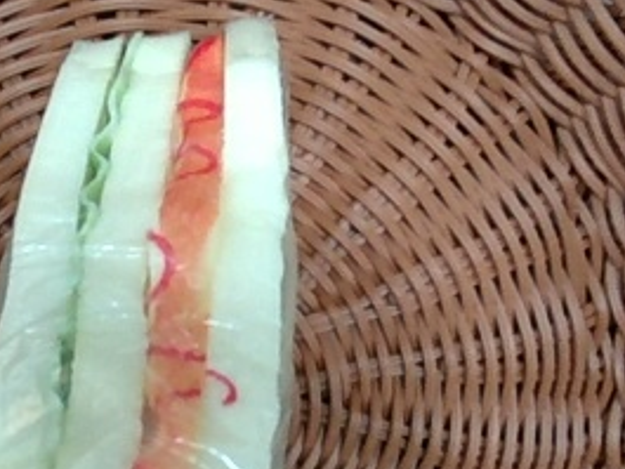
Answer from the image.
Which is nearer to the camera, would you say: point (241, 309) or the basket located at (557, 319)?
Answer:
Point (241, 309)
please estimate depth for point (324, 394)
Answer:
Roughly 234 millimetres
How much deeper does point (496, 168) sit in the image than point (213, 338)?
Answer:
Roughly 81 millimetres
